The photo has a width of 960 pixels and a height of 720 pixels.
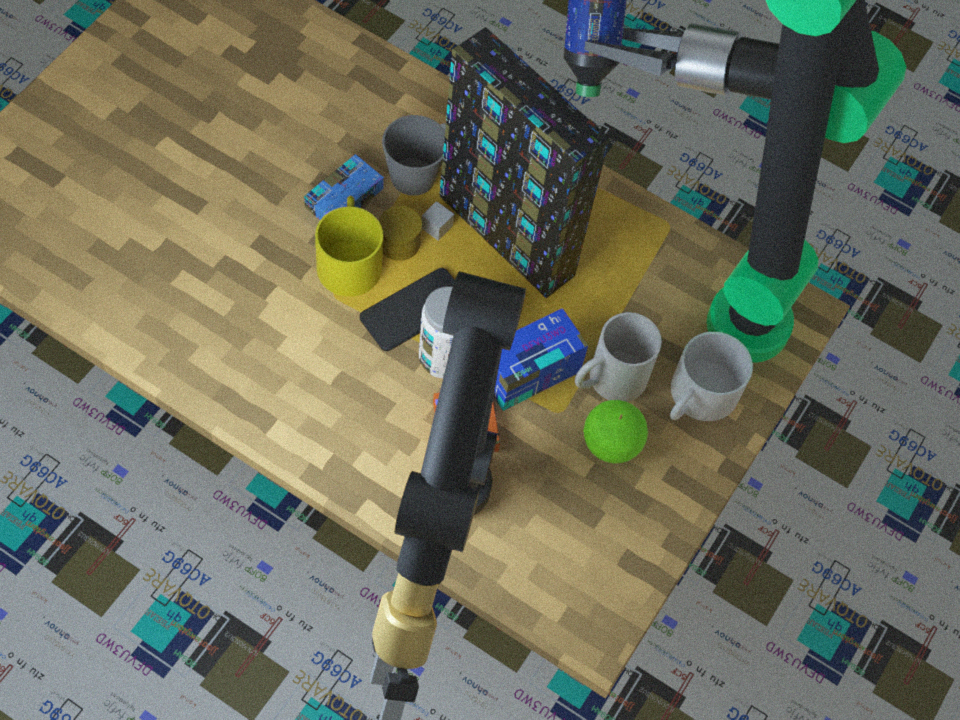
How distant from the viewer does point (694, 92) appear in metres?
3.21

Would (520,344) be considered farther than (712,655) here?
No

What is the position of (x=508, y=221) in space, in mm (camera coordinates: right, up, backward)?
(38, 184, -2028)

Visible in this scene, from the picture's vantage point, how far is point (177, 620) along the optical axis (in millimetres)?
2598

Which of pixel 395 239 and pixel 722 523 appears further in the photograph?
pixel 722 523

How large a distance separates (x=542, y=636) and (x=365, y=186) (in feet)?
2.20

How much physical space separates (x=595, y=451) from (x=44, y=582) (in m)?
1.15

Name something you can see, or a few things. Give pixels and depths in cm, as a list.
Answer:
- bottle (594,28): 178.2 cm
- box (344,186): 210.8 cm

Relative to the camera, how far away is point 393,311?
2047 millimetres

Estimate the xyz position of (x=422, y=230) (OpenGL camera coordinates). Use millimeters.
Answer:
(-80, 179, -2119)

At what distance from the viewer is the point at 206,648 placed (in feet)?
8.46

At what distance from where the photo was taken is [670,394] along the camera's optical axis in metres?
2.03

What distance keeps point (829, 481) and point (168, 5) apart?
143.8 cm

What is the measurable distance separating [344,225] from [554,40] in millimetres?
1325

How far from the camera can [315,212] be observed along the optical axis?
2107mm

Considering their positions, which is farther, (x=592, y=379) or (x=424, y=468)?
(x=592, y=379)

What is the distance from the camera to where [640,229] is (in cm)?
214.6

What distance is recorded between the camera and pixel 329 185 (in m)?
2.11
